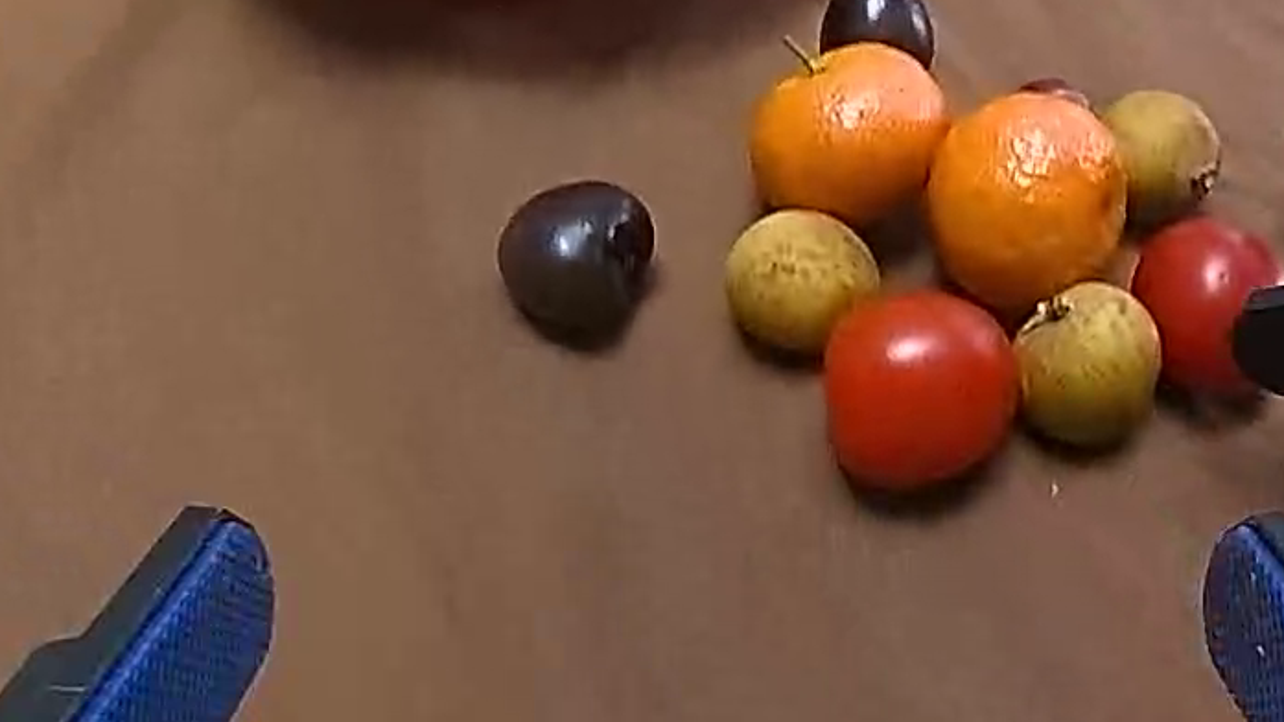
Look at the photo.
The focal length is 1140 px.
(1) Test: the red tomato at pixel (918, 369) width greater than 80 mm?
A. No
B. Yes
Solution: A
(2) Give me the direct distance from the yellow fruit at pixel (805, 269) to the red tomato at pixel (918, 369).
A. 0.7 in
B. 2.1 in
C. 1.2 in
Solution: C
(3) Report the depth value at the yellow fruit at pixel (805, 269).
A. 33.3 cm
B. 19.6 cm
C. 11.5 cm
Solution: B
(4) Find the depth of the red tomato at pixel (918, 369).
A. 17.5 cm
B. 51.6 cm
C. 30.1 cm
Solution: A
